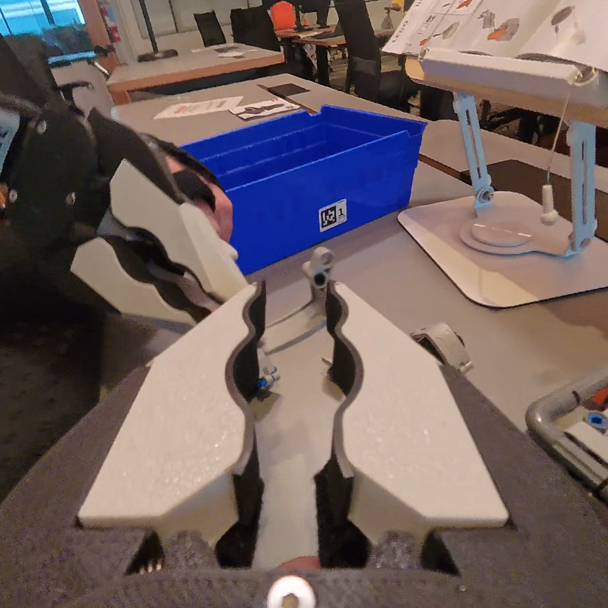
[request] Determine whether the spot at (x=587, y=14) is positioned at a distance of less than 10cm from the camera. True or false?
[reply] false
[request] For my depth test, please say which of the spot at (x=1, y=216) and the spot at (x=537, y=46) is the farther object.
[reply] the spot at (x=1, y=216)
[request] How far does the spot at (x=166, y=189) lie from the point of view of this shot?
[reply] about 19cm
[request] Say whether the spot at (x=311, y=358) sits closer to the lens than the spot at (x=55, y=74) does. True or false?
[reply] true
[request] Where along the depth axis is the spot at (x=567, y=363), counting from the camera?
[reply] about 31cm
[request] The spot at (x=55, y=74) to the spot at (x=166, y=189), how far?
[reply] about 604cm
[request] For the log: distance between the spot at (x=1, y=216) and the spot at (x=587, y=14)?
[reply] about 68cm
